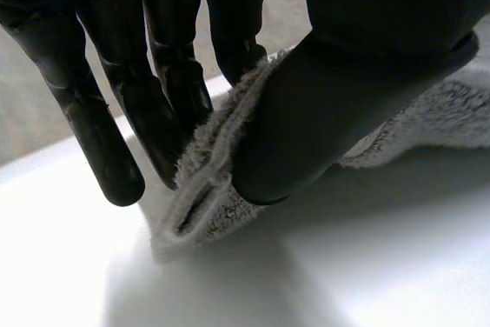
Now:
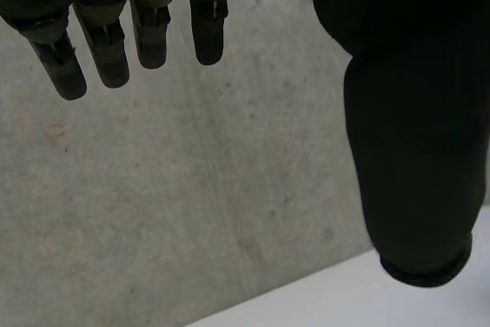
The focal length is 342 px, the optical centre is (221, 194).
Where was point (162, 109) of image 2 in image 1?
out of view
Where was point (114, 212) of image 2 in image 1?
out of view
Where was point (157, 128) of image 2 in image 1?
out of view
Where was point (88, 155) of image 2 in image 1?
out of view
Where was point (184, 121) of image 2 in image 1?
out of view
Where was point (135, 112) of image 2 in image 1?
out of view
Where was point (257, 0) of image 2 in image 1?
out of view
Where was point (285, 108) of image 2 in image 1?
out of view
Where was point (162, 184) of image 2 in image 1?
out of view
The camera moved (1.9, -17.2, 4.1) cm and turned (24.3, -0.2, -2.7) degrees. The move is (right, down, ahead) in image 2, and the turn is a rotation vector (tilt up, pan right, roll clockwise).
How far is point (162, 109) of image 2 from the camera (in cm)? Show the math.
Match in image 1: out of view, so can't triangulate
Depth ≈ 63.9 cm
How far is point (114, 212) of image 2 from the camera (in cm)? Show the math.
Match in image 1: out of view, so can't triangulate
Depth ≈ 61.7 cm
